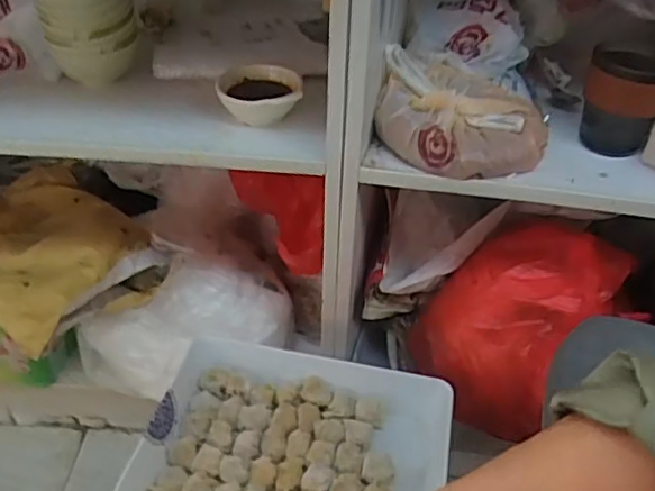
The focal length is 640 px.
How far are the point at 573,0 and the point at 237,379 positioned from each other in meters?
0.587

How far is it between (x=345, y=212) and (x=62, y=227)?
49.3cm

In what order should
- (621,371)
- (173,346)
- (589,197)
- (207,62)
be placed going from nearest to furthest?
(621,371)
(589,197)
(207,62)
(173,346)

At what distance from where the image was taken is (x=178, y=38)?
34.72 inches

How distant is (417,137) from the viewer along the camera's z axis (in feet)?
2.238

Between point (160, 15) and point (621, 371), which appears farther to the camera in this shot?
point (160, 15)

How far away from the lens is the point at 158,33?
0.919 meters

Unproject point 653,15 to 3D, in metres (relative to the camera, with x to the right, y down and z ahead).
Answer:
(0.340, -0.241, 0.667)

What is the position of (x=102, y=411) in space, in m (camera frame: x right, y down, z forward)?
(-0.368, 0.270, 1.064)

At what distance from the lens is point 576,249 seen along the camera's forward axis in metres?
0.799

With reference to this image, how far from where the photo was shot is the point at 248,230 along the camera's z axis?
3.802ft

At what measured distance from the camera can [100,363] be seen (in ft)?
3.121

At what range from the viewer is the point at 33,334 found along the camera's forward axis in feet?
2.746

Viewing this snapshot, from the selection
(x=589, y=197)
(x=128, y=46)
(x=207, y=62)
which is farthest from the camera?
(x=207, y=62)

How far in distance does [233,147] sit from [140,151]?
0.332 ft

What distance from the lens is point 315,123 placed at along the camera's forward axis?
77.9cm

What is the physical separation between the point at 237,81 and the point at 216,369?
352 millimetres

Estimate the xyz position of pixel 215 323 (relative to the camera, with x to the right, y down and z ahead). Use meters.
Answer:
(-0.164, 0.111, 0.941)

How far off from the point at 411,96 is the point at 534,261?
0.265 m

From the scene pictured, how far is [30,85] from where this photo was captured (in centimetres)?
80.5

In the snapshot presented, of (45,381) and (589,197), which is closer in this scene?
(589,197)

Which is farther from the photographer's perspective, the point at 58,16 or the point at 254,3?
the point at 254,3

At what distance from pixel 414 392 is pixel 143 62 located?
0.515m
